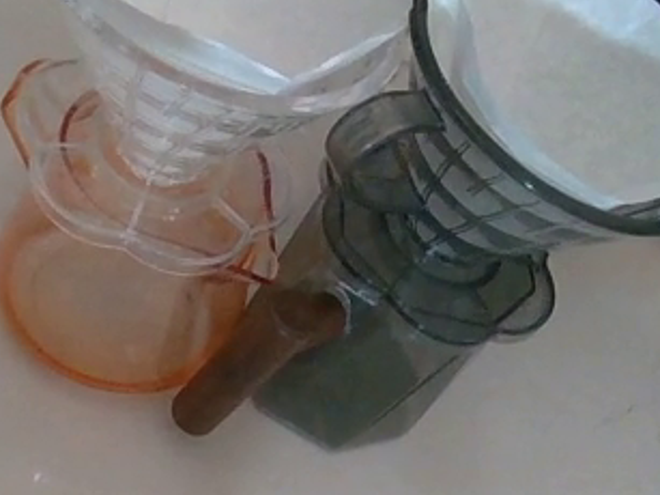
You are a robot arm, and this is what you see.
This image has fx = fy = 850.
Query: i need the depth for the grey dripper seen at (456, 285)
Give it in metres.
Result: Seen from the camera, the grey dripper seen at (456, 285) lies at a depth of 0.282 metres.
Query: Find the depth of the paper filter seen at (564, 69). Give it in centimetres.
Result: From the lens, the paper filter seen at (564, 69) is about 26.3 centimetres away.
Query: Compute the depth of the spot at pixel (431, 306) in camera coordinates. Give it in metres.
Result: The spot at pixel (431, 306) has a depth from the camera of 0.282 metres.
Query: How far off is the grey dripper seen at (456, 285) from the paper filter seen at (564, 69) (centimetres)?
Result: In the real scene, the paper filter seen at (564, 69) and the grey dripper seen at (456, 285) are separated by 7.2 centimetres, point to point.
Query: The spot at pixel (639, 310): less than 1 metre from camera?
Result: yes
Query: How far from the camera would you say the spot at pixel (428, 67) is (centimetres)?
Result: From the viewpoint of this photo, the spot at pixel (428, 67) is 23.3 centimetres away.
